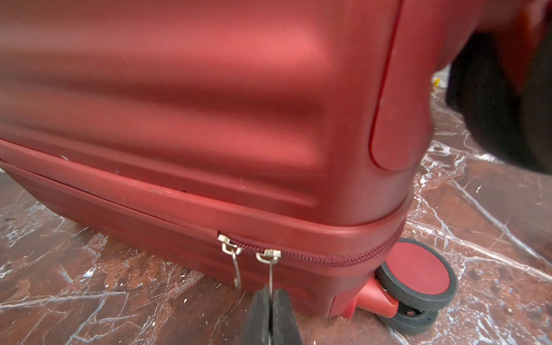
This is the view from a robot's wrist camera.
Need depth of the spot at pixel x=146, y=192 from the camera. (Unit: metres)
The depth is 0.114m.
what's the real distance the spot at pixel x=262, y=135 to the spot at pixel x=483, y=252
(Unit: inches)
Around 11.1in.
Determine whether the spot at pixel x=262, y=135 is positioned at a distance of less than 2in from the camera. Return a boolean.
false
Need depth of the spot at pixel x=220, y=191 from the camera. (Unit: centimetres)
9.8cm from the camera.
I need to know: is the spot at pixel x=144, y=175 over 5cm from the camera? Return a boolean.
true
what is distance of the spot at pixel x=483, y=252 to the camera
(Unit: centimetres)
I'd say 22.7cm.
